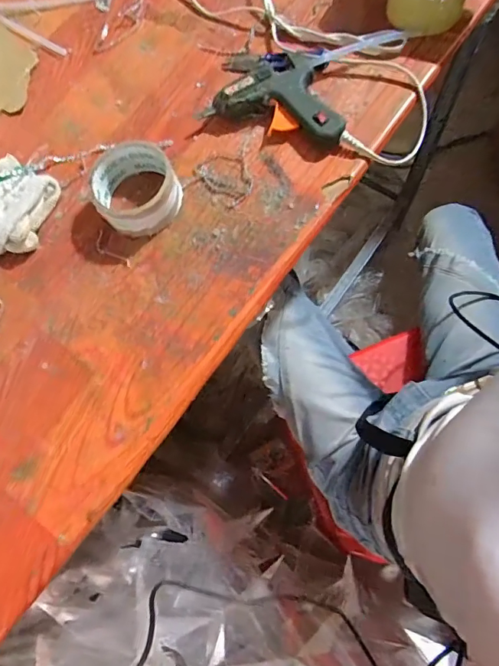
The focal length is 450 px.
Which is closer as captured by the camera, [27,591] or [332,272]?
[27,591]

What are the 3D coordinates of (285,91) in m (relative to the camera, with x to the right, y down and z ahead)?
(0.038, -0.254, 0.470)

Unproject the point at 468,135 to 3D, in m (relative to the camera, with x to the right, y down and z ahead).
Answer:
(0.570, -0.514, 1.159)

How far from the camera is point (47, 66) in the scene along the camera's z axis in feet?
1.867

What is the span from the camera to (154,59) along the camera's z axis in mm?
558

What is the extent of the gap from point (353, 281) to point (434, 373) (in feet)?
1.857

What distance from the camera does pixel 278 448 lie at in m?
1.061

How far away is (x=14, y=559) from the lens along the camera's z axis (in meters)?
0.388

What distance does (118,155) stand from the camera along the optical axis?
0.462 meters

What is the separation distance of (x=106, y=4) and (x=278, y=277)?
1.536ft

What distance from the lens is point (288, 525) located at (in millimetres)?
956

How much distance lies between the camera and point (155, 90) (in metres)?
0.538

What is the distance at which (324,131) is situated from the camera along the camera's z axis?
465 mm

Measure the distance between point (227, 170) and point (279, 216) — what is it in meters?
0.081

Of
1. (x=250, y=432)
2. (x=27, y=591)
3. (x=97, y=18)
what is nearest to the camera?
(x=27, y=591)

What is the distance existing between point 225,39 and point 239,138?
0.161 meters

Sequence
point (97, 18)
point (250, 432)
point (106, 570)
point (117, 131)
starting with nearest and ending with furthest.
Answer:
point (117, 131) < point (97, 18) < point (106, 570) < point (250, 432)

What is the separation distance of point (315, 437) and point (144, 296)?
0.950ft

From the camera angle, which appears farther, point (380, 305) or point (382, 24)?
point (380, 305)

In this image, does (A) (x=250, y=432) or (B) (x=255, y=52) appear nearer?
(B) (x=255, y=52)

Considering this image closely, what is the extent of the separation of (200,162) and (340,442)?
1.223 ft

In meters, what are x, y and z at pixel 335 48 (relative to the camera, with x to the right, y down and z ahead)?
(0.099, -0.327, 0.513)

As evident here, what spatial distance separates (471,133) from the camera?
1159mm
